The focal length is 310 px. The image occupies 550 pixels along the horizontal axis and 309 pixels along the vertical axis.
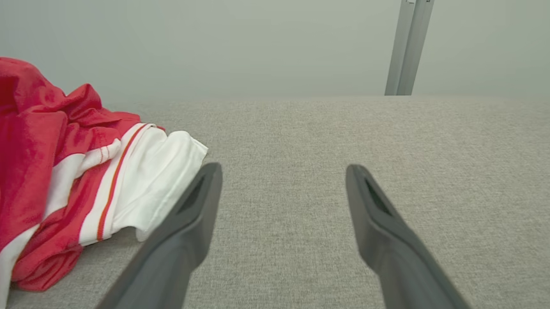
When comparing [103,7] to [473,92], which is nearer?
[103,7]

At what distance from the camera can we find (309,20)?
0.706 m

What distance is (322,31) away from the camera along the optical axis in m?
0.719

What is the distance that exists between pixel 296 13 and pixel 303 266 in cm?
62.3

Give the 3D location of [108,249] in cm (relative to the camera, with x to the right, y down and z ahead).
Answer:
(-12.4, 7.1, 22.8)

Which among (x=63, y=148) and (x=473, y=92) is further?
(x=473, y=92)

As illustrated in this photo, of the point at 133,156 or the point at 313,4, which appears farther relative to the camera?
the point at 313,4

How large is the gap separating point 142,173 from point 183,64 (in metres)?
0.557

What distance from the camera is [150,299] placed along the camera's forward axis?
6.3 cm

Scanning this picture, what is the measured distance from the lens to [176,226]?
78 millimetres

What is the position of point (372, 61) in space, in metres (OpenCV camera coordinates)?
(0.235, -0.225, 0.758)

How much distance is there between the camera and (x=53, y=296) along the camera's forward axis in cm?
19.8

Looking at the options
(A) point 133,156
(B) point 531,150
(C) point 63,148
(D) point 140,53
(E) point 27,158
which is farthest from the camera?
(D) point 140,53

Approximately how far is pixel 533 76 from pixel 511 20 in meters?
0.173

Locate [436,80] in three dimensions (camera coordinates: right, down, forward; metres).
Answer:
(0.410, -0.188, 0.794)

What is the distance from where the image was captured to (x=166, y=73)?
0.772 meters

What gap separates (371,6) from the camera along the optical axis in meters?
0.692

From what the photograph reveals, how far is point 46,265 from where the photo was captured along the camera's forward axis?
0.650ft

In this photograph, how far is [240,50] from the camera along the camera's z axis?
741mm

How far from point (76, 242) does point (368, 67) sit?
2.363 feet

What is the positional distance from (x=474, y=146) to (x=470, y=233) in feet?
0.451

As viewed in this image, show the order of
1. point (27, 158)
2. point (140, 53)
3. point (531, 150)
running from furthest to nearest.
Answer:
point (140, 53)
point (531, 150)
point (27, 158)

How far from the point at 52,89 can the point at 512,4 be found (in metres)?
0.895
